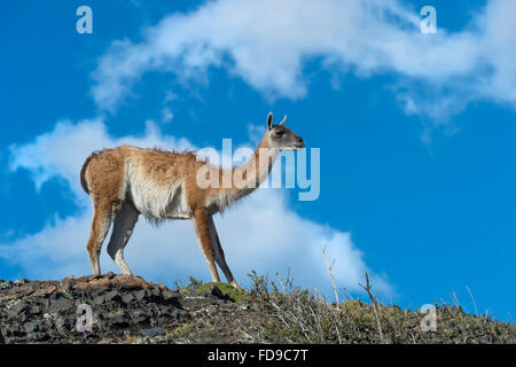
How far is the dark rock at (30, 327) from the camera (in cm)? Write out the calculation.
Edge pixels: (23, 327), (38, 327)
Physical span ≈ 26.2 cm
Span in pixels = 38 - 23 = 15 px
Focal length ≈ 570 px
Distance = focal length * physical span / span in pixels = 570 * 26.2 / 15 = 995.6 cm
